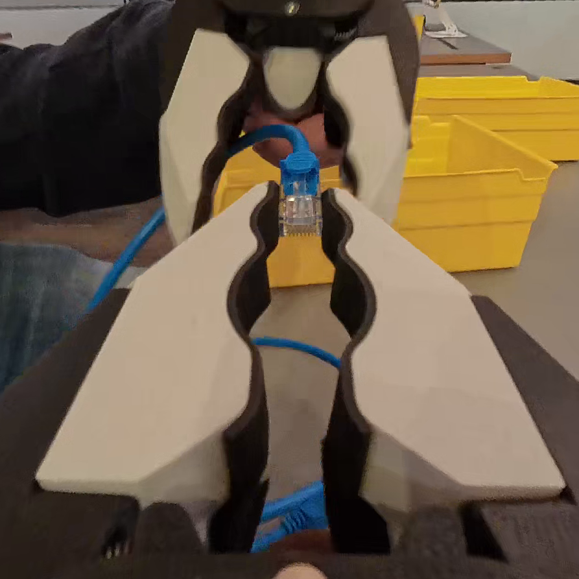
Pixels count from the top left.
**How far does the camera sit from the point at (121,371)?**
Roughly 8.1 cm from the viewpoint.

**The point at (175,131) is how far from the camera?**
Its depth is about 19.6 cm.

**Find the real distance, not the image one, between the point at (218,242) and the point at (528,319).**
Best guess: 38.0 cm.

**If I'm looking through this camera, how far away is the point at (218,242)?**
Around 10.7 cm.

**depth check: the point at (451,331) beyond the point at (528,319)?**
no

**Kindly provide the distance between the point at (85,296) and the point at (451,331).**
That's roughly 45.3 cm.

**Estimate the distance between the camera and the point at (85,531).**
Looks like 6.2 cm.

